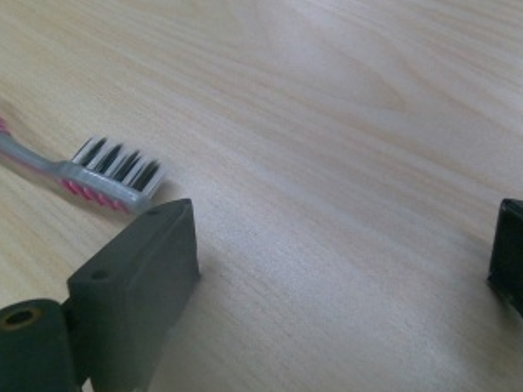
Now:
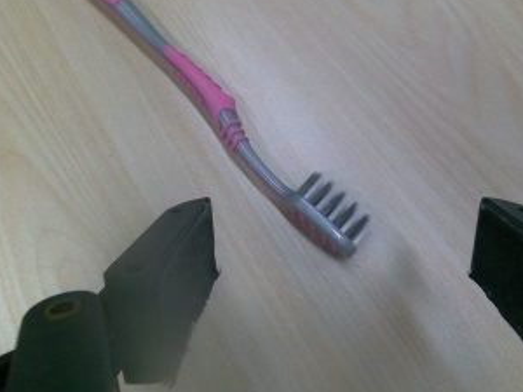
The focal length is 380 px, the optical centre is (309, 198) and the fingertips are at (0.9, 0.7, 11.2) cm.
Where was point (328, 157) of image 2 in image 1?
[115, 129]
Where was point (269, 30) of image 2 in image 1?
[34, 36]
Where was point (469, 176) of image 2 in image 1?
[274, 101]
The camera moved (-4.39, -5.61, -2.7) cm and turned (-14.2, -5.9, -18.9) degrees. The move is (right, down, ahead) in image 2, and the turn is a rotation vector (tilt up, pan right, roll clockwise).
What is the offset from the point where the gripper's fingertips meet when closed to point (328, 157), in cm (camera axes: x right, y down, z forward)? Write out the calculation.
Match in image 1: (115, 129)
Lens distortion: small
Corrected for the turn = (115, 129) rotated by (14.2, 5.9, 18.9) degrees = (195, -26)
Disparity in y = -26 − 157 = -183 px
Pixels from centre = -26 − 198 = -224 px
Depth = (focal length × move down − pixels from centre × move ahead) ÷ disparity = (380 × (-5.61) − (-224) × (-2.7)) ÷ (-183) = (-2131.8 − 604.8) ÷ (-183) = -2736.6 ÷ (-183) = 15.0 cm
Right of the camera = (x − centre x) × depth ÷ focal length = (328 − 309) × 15.0 ÷ 380 = 0.8 cm
Down from the camera = (y − centre y) × depth ÷ focal length = (157 − 198) × 15.0 ÷ 380 = -1.6 cm
From the fingertips = (right, down, depth) − fingertips = (0.8, -1.6, 15.0) − (0.9, 0.7, 11.2) = (-0.1, -2.3, 3.8) cm
Between the fingers? no
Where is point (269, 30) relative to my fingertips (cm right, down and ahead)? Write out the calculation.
Match in image 1: (34, 36)
Lens distortion: small
Corrected for the turn = (34, 36) rotated by (14.2, 5.9, 18.9) degrees = (136, -164)
Disparity in y = -164 − 30 = -194 px
Pixels from centre = -164 − 198 = -362 px
Depth = (focal length × move down − pixels from centre × move ahead) ÷ disparity = (380 × (-5.61) − (-362) × (-2.7)) ÷ (-194) = (-2131.8 − 977.4) ÷ (-194) = -3109.2 ÷ (-194) = 16.0 cm
Right of the camera = (x − centre x) × depth ÷ focal length = (269 − 309) × 16.0 ÷ 380 = -1.7 cm
Down from the camera = (y − centre y) × depth ÷ focal length = (30 − 198) × 16.0 ÷ 380 = -7.1 cm
From the fingertips = (right, down, depth) − fingertips = (-1.7, -7.1, 16.0) − (0.9, 0.7, 11.2) = (-2.6, -7.8, 4.8) cm
Between the fingers? no
